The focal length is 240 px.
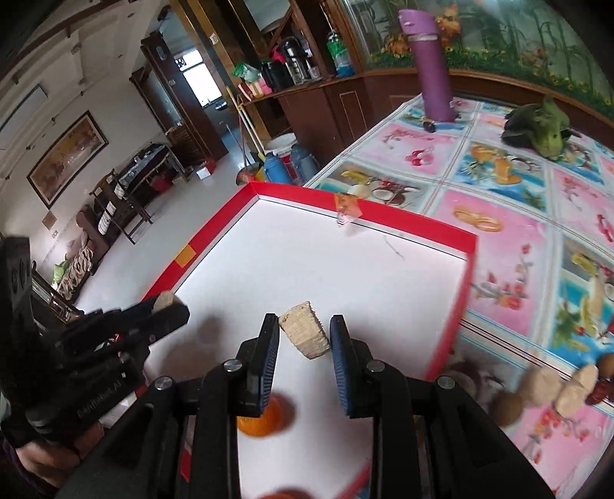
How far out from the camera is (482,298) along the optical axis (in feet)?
0.456

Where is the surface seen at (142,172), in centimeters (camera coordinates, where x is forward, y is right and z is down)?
(261.5, -229.9, -123.0)

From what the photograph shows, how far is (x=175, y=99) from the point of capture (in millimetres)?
2418

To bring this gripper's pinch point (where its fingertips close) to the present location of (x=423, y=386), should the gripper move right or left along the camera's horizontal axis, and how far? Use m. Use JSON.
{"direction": "right", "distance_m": 0.040}

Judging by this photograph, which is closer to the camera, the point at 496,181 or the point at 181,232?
the point at 496,181

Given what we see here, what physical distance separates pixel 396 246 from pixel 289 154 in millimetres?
1634

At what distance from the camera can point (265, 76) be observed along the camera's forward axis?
1209 mm

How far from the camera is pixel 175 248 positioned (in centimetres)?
193.1

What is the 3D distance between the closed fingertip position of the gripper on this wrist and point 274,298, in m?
0.073

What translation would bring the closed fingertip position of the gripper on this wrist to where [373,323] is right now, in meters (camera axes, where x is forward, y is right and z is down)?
(0.029, 0.048, 0.008)

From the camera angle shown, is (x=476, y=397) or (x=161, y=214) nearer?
(x=476, y=397)

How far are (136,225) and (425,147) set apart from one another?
377.7 centimetres

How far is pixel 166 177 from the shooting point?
3.322 meters

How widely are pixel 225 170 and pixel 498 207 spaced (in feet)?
9.972

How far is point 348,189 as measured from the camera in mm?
267

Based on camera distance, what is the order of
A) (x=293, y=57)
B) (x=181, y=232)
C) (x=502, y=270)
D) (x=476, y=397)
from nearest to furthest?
(x=476, y=397) < (x=502, y=270) < (x=293, y=57) < (x=181, y=232)

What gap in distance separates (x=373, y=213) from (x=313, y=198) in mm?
68

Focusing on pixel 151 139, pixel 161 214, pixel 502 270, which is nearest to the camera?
pixel 502 270

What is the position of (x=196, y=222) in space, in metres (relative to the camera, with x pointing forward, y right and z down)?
(2.088, -1.036, -0.354)

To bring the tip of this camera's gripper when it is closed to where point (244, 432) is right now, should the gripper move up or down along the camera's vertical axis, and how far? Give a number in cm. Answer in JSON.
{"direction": "down", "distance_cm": 6.9}

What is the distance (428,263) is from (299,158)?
4.861 feet

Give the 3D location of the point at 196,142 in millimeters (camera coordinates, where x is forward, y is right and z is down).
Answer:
(3055, -1665, -1805)

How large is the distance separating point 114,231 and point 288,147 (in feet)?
10.933

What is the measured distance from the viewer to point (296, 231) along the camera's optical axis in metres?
0.240

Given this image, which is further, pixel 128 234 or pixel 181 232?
pixel 128 234

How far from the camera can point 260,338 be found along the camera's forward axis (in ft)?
0.321

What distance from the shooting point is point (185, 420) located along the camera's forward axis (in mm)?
60
